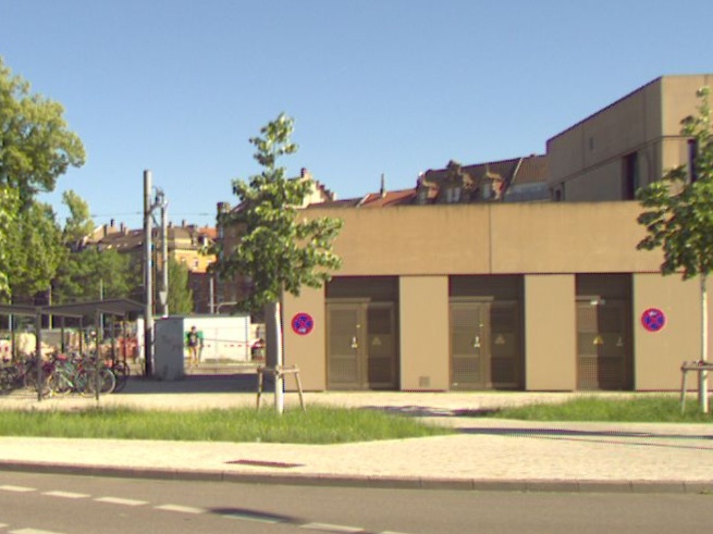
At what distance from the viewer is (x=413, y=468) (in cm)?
1260

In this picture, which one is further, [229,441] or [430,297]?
[430,297]

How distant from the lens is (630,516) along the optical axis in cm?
971

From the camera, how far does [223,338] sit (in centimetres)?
5870

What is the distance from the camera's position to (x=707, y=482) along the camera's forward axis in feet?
38.9

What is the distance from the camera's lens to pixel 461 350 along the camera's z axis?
28.7 meters

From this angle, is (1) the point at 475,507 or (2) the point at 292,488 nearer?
(1) the point at 475,507

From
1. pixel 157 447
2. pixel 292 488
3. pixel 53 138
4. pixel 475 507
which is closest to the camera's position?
pixel 475 507

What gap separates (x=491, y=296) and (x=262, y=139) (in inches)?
386

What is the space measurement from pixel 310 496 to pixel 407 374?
1725 centimetres

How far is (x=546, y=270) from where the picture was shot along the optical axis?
28716 mm

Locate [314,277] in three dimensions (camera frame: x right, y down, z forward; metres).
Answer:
(-0.85, 0.19, 21.30)

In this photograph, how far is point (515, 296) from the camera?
28903 millimetres

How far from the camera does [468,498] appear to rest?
35.7 feet

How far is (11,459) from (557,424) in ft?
35.9

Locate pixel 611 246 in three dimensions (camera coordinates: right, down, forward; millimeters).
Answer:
(5885, -458, 28930)

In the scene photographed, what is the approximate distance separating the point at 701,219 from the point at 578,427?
4399 millimetres

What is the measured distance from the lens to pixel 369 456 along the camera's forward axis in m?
14.4

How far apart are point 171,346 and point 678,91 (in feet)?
53.5

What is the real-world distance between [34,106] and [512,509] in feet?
223

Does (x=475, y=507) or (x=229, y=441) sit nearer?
(x=475, y=507)

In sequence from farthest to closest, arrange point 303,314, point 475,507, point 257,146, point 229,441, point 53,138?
point 53,138 > point 303,314 > point 257,146 > point 229,441 > point 475,507

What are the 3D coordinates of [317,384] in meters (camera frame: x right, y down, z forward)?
(-1.03, 2.85, 27.76)
